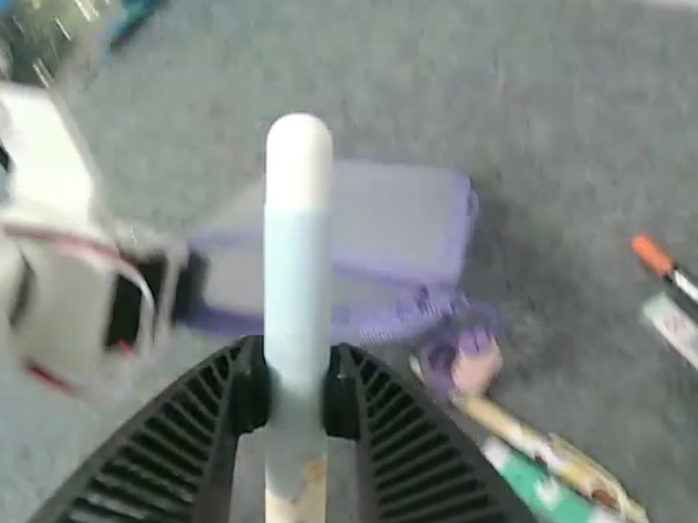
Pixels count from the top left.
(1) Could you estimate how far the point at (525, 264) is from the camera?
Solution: about 38.4 cm
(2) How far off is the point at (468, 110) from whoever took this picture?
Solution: about 44.2 cm
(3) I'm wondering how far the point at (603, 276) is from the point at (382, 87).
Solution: about 21.5 cm
